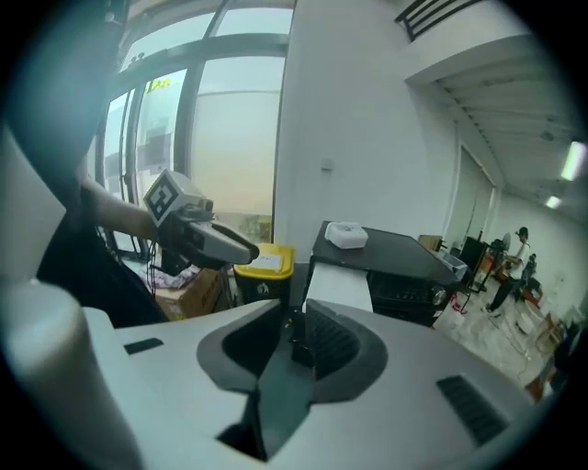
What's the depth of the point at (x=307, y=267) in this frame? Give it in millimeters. 1046 mm
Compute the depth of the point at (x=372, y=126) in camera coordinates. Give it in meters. 0.882 m
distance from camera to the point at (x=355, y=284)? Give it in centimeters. 38.0 cm
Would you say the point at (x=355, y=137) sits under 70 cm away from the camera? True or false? false
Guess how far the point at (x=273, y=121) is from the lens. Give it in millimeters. 1070 mm
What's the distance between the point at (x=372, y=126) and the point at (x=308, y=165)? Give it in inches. 26.4 in
